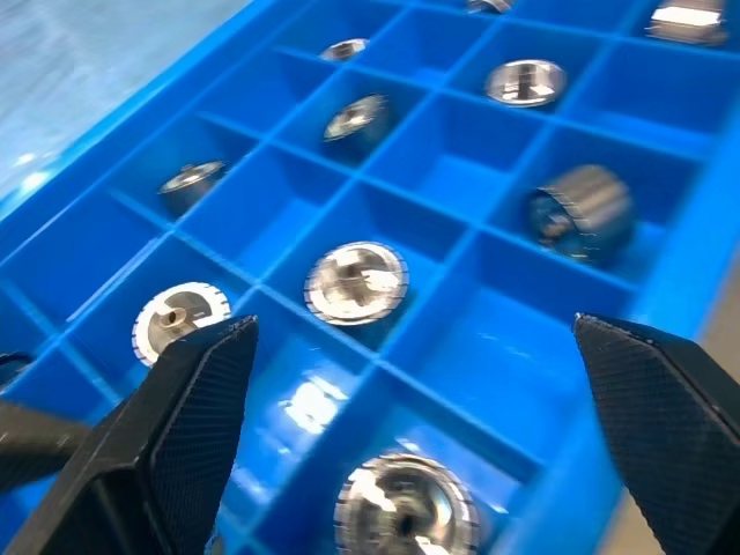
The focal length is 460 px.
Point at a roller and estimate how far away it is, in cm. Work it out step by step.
Pixel: (405, 509)
Opposite edges: (337, 504), (473, 504)
Size in the image = 473 - 337 = 136 px
Real size ≈ 4.0 cm
Distance from the camera = focal length · real size / size in the image = 460 · 4.0 / 136 = 13.5 cm
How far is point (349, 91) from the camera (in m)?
0.228
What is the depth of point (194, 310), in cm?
18.4
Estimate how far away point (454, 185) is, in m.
0.221
